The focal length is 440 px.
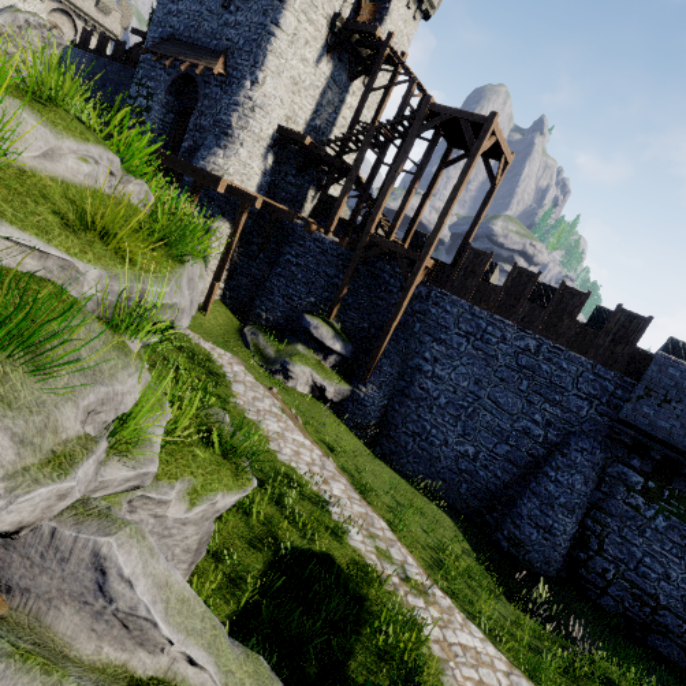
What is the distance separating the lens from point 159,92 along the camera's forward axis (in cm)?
2333

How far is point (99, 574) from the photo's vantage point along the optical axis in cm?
290

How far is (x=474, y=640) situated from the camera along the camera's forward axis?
26.8 ft

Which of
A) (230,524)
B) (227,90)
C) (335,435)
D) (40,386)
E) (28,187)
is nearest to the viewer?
(40,386)

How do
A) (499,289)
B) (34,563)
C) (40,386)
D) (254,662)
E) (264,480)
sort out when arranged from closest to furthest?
(40,386), (34,563), (254,662), (264,480), (499,289)

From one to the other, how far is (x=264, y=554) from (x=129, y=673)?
194 inches

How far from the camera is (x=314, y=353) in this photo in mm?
20108

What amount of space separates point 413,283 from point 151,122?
17.0 meters

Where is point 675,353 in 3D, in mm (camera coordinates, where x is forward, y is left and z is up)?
(18118, -13597, -422)

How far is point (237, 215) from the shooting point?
19.4 m

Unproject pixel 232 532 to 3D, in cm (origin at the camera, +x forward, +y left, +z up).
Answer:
(783, 198, -340)

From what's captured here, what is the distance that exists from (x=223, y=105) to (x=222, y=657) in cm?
2261

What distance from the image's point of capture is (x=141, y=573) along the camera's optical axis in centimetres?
298

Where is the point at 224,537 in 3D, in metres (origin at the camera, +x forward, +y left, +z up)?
(7.63, 2.07, -3.41)

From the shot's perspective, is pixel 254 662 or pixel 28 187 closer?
pixel 254 662

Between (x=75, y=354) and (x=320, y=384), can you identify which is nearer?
(x=75, y=354)

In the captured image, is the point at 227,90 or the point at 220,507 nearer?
the point at 220,507

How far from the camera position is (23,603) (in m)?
2.97

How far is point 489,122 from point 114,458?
1809 cm

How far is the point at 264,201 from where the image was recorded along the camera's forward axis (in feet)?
71.9

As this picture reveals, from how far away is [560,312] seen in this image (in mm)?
16728

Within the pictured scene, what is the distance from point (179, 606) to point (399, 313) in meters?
16.3

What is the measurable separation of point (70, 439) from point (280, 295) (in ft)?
61.4
